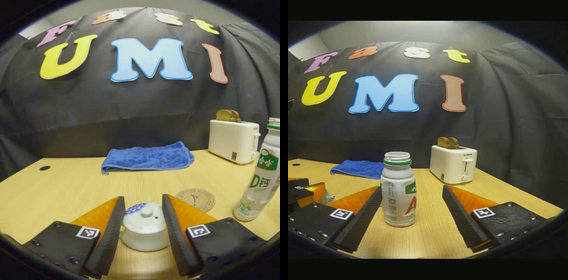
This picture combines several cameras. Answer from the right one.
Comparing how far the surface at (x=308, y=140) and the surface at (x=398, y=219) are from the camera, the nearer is the surface at (x=398, y=219).
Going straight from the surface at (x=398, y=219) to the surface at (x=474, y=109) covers sixty-eight centimetres.
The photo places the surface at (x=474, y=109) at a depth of sixty-five centimetres.
